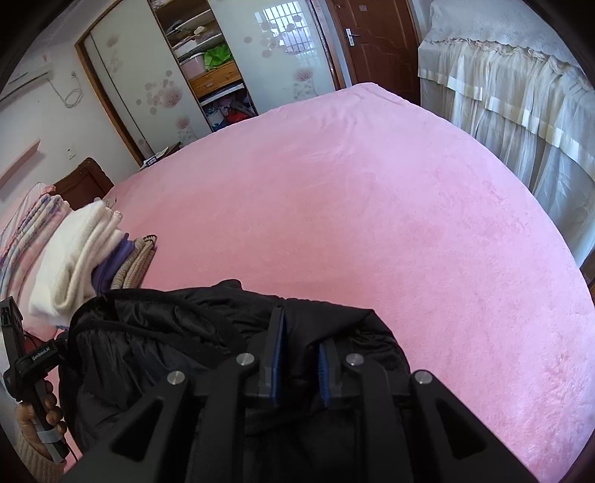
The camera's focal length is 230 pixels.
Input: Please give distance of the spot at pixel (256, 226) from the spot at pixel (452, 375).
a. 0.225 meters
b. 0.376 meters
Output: b
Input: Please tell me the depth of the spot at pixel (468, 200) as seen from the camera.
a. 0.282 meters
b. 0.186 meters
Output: a
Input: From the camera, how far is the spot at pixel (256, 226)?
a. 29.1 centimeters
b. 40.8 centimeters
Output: b
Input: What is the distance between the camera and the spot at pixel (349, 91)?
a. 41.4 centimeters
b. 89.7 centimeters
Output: b
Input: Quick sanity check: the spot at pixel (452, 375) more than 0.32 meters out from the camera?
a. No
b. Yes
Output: a
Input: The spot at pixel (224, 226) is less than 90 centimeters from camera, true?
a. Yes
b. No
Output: a
